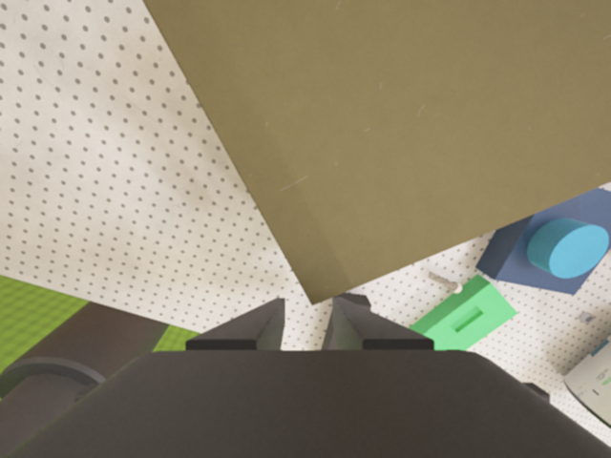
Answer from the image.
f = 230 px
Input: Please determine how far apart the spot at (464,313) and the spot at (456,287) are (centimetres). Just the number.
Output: 2.5
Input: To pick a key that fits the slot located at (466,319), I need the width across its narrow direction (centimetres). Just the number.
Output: 1.4
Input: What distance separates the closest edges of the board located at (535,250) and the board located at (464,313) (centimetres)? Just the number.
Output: 0.5
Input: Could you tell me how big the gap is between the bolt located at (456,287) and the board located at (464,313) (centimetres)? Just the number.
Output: 0.6
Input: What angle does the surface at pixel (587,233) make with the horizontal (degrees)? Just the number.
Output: 0
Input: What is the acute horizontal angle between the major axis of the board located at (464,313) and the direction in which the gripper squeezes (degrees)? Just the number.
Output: 46
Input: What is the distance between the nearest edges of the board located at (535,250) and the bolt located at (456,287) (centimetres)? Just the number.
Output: 1.9
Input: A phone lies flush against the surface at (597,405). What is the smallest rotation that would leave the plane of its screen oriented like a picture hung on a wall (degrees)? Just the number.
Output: 5
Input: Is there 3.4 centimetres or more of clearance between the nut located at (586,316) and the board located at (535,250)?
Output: Yep.
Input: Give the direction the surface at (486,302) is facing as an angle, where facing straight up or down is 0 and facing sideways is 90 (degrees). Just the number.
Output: 0
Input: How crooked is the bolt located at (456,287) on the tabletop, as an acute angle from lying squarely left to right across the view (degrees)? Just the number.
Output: 28
